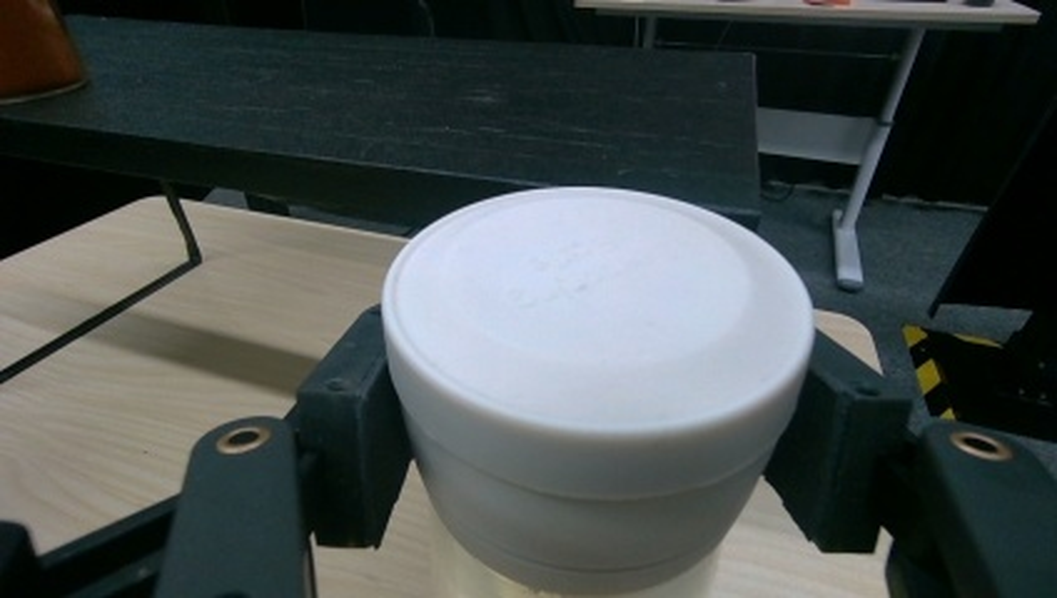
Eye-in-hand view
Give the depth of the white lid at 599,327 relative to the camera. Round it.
about 7 cm
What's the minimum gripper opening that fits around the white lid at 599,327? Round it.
about 5 cm
